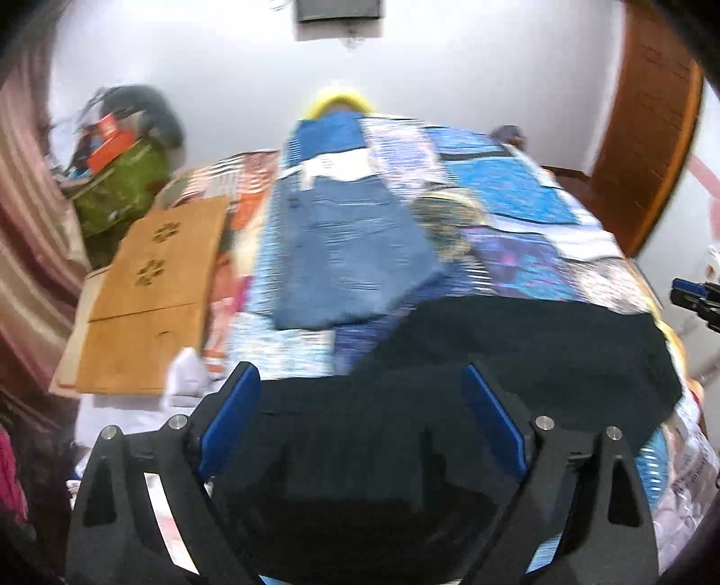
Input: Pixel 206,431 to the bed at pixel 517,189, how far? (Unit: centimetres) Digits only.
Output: 66.3
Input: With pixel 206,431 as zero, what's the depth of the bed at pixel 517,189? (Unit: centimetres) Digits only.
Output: 45.8
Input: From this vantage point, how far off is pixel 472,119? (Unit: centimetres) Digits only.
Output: 136.9
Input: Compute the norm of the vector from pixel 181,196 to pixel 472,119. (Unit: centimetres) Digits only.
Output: 161.2
